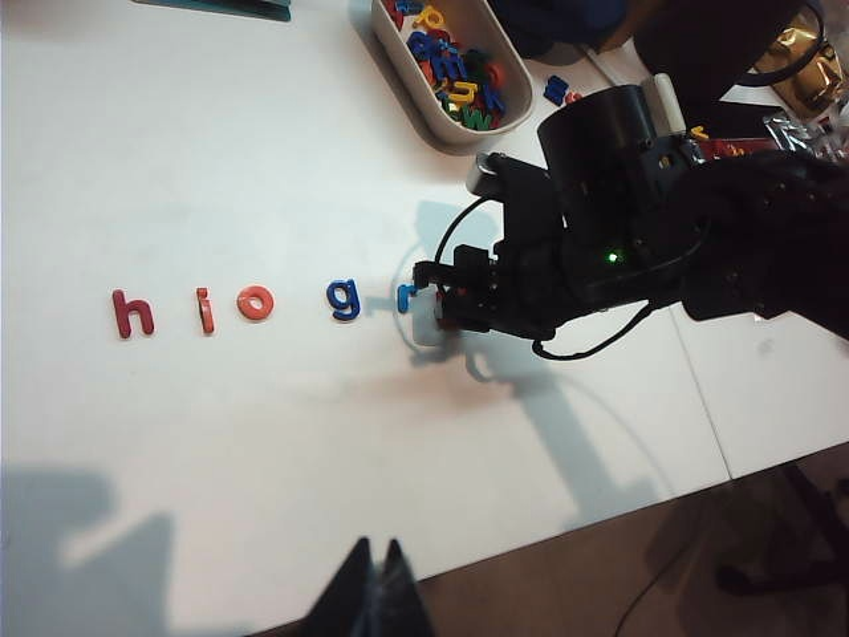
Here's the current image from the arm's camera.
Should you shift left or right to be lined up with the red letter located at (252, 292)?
left

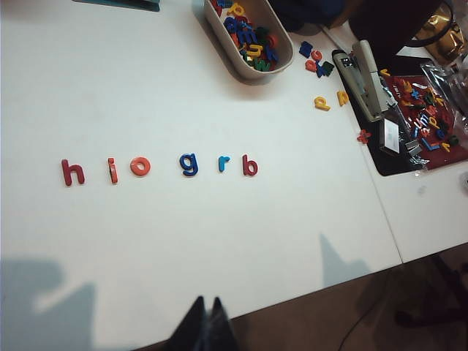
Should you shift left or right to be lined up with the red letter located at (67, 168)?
left

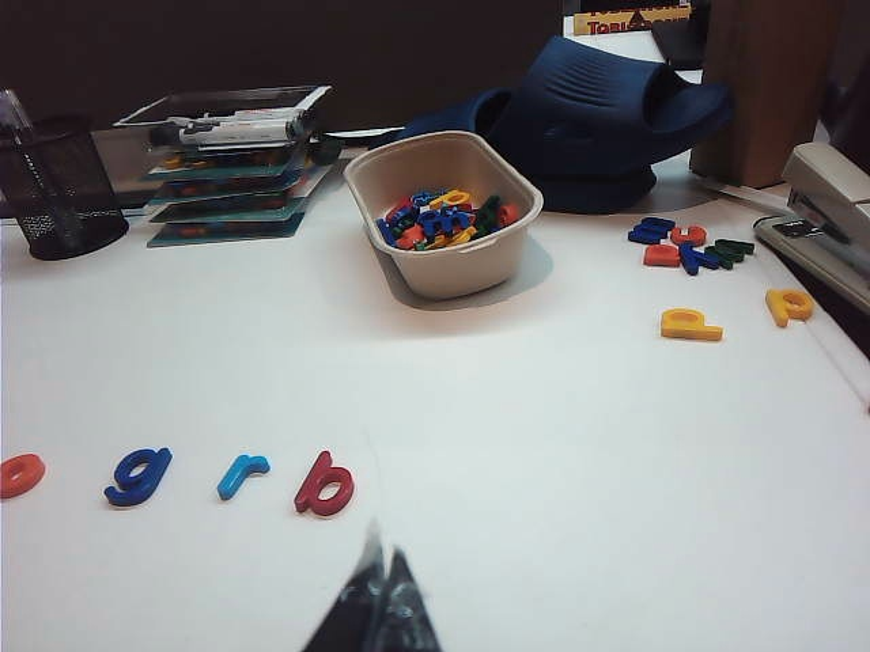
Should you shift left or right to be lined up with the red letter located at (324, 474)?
left

